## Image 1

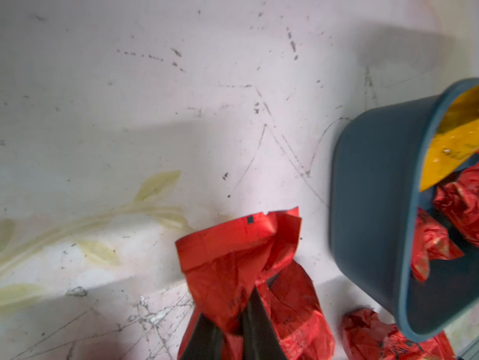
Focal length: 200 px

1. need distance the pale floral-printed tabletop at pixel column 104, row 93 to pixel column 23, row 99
approx. 3 centimetres
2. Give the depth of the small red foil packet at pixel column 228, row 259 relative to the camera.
approx. 8 centimetres
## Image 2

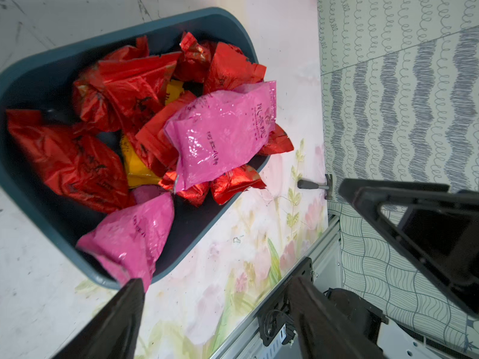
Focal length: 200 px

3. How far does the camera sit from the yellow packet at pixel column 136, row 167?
approx. 17 centimetres
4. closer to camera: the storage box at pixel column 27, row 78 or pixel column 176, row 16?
the storage box at pixel column 27, row 78
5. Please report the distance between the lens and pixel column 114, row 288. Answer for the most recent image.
approx. 13 centimetres
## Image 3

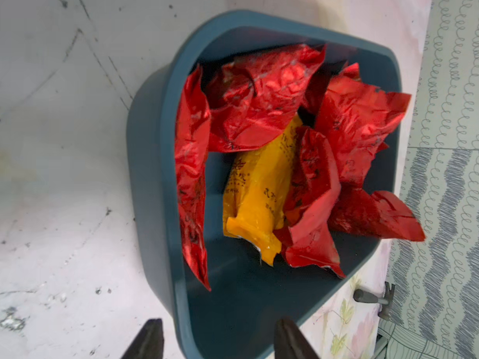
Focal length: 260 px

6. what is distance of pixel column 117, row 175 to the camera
approx. 14 centimetres
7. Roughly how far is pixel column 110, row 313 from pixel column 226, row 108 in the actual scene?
approx. 13 centimetres
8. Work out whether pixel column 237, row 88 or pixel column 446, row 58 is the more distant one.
pixel column 446, row 58
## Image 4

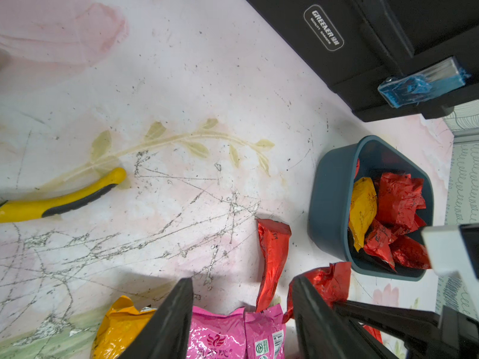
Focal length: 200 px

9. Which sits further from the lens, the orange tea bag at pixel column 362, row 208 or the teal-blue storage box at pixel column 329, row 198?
the orange tea bag
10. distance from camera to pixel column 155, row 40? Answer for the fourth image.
approx. 19 centimetres
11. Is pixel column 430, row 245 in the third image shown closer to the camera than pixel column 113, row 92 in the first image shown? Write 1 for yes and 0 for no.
0
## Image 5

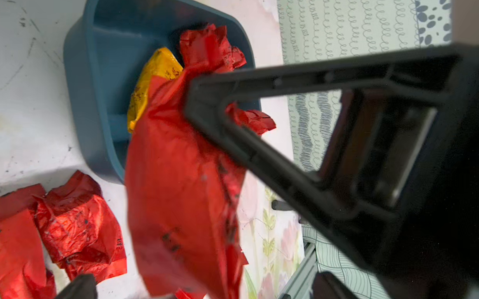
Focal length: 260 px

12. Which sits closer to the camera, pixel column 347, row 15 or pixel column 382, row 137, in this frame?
pixel column 382, row 137
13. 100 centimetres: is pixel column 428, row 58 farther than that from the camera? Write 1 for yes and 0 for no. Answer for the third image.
0
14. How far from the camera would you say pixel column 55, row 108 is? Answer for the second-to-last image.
approx. 16 centimetres
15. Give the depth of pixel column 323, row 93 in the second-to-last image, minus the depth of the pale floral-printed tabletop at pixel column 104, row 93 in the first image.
21 centimetres
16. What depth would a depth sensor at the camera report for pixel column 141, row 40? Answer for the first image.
approx. 10 centimetres
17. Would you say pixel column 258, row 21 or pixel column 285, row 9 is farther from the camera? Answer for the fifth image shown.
pixel column 285, row 9
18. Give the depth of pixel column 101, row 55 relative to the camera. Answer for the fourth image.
approx. 17 centimetres
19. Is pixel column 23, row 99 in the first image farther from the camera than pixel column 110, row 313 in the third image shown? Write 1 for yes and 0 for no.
0
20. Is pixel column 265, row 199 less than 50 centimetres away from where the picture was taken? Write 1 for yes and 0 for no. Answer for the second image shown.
1
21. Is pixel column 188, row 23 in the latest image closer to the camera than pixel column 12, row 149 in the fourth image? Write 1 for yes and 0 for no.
0
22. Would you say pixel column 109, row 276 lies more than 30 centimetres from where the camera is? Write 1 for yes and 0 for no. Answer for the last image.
0
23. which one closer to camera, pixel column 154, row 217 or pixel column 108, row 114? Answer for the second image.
pixel column 108, row 114
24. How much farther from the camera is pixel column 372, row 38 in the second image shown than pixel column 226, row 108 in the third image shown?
37 centimetres
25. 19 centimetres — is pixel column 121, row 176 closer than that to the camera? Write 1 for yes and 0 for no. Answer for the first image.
1
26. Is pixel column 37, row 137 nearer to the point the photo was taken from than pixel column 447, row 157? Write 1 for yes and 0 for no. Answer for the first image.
1
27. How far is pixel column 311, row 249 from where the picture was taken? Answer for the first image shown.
approx. 18 centimetres
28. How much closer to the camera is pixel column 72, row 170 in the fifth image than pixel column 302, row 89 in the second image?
25 centimetres
